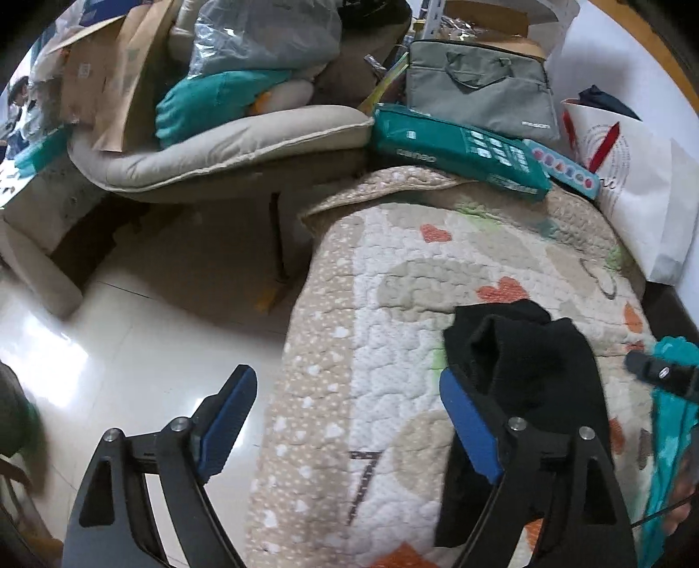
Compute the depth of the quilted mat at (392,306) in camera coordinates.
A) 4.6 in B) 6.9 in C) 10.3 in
C
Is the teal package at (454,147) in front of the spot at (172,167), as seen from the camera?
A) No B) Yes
A
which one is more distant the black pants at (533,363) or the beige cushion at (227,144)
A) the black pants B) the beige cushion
B
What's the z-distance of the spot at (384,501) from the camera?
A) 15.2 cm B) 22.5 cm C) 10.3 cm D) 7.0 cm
A
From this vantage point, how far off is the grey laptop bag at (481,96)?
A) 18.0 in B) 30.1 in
A
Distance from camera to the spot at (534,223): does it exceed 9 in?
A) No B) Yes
B
